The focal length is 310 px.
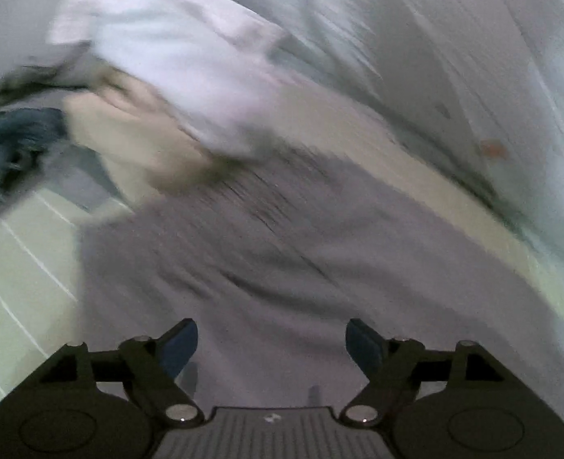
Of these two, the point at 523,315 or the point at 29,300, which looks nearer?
the point at 29,300

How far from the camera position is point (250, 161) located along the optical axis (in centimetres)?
32.2

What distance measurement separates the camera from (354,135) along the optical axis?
1.458ft

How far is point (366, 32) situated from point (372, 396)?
553 mm

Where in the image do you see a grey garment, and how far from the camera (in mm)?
(293,266), 251 mm

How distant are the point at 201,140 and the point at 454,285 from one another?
0.304 meters

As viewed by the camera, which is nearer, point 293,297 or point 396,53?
point 293,297

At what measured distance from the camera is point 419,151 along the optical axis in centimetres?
49.8

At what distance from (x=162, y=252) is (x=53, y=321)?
0.328 feet

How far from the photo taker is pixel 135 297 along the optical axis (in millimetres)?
190

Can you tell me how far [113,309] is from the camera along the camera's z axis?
17.8 centimetres

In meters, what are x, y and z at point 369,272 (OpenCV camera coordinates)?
(0.082, 0.039, 0.272)

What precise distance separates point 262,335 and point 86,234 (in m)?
0.160

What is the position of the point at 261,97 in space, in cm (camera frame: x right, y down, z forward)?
(-2.0, -13.6, 29.1)

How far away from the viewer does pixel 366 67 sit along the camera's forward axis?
0.488m

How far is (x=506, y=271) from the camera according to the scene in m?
0.361

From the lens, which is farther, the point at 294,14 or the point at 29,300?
the point at 294,14

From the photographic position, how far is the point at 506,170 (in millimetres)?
436
